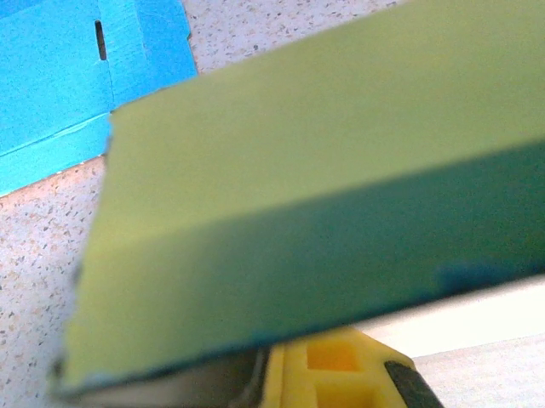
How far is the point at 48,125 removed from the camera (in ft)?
0.70

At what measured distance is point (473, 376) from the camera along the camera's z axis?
12.4cm

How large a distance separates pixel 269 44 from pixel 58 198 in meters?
0.16

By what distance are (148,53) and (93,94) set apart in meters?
0.04

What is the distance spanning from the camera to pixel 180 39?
226 mm

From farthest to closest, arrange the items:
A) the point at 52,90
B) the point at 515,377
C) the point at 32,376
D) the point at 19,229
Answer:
the point at 52,90 > the point at 19,229 > the point at 32,376 > the point at 515,377

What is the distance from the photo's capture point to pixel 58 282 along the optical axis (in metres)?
0.18

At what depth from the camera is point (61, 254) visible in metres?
0.19

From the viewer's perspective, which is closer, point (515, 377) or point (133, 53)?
point (515, 377)

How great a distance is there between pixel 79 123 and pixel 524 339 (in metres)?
0.26

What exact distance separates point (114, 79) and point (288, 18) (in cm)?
12.1

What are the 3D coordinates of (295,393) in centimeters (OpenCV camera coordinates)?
(0.4, 3.1, 5.4)

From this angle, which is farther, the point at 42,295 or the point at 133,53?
the point at 133,53

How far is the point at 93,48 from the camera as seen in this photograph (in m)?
0.23

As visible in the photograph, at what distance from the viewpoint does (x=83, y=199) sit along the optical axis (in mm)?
199

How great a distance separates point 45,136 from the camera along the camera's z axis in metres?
0.21

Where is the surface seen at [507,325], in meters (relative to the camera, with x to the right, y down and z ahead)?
(0.092, 0.047, 0.128)
